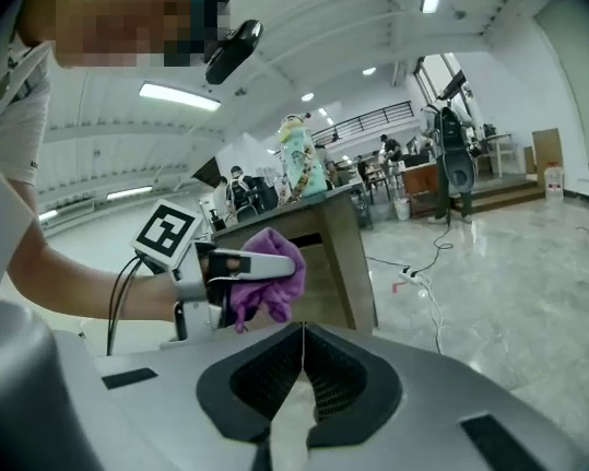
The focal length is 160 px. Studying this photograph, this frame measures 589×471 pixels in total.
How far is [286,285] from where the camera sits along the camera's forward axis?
0.674ft

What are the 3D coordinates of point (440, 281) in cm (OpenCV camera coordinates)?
(96.4, 29.8, 83.8)

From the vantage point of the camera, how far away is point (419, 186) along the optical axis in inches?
76.35

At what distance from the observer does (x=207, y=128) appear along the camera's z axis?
9.275ft

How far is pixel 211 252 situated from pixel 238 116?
12.517 ft

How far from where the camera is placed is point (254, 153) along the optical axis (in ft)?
11.48

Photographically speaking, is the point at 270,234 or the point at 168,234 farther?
the point at 270,234

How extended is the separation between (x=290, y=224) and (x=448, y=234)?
1905 millimetres

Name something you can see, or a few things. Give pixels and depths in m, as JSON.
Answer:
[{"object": "cloth", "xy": [274, 281], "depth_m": 0.202}, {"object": "cabinet", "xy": [340, 259], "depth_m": 0.313}]

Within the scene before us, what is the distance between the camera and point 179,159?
3452mm

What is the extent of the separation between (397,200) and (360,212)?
2.190 feet

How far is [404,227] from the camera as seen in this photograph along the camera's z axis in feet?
6.42

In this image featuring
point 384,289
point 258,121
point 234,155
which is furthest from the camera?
point 234,155

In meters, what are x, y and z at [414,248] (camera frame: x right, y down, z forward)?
(1.164, 0.121, 1.372)

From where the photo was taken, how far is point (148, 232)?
0.14 m

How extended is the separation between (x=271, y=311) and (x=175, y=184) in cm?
572.5

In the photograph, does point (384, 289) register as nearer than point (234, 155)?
Yes

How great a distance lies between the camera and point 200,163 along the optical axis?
3877mm
